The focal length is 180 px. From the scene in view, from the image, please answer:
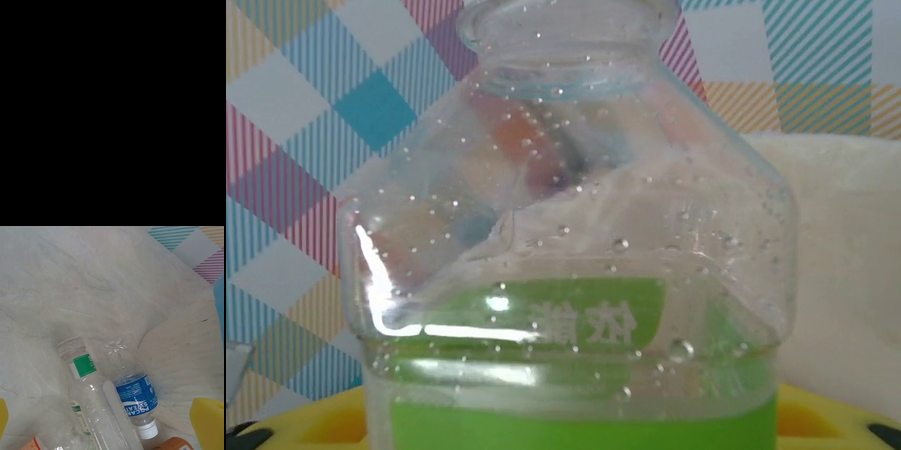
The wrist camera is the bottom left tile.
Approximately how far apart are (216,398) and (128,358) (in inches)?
6.44

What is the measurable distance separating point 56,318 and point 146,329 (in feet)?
0.625

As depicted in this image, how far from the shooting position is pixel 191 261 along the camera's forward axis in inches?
21.59

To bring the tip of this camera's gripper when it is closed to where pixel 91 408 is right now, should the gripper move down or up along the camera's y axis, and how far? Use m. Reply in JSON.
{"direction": "down", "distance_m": 0.054}

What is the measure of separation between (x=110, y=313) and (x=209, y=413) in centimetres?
29.2

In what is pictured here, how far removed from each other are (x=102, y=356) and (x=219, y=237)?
0.434 m

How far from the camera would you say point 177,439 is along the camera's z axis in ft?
0.992

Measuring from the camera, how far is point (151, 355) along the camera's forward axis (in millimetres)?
315

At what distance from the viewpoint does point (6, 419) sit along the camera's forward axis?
9.0 centimetres

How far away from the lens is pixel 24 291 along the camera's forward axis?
0.285 metres

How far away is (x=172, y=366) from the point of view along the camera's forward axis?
0.266 metres

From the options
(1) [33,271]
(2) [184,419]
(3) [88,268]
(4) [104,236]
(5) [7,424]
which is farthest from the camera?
(4) [104,236]

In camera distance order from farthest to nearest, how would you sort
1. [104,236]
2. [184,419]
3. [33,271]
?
1. [104,236]
2. [33,271]
3. [184,419]

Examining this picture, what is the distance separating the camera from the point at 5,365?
0.242 metres

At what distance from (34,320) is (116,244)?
0.890ft

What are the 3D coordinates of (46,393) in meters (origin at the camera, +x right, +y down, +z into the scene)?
(-0.095, 0.081, 0.259)

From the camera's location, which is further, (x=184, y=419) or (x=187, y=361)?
(x=184, y=419)

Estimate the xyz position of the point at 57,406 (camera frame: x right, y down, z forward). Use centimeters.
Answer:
(-8.0, 10.0, 26.1)

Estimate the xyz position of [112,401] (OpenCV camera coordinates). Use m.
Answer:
(0.001, 0.085, 0.247)

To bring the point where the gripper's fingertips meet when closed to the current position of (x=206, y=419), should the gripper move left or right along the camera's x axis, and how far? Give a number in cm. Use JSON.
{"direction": "right", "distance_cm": 4.9}

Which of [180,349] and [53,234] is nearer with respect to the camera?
[180,349]

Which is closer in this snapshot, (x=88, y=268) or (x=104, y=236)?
(x=88, y=268)

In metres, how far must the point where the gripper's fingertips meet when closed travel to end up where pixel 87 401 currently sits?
0.150

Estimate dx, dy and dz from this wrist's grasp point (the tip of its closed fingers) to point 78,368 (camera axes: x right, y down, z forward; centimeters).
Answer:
(-3.9, 0.7, 15.5)

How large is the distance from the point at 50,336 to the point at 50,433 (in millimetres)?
141

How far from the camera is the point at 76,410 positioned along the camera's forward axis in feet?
0.787

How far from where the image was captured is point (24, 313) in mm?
275
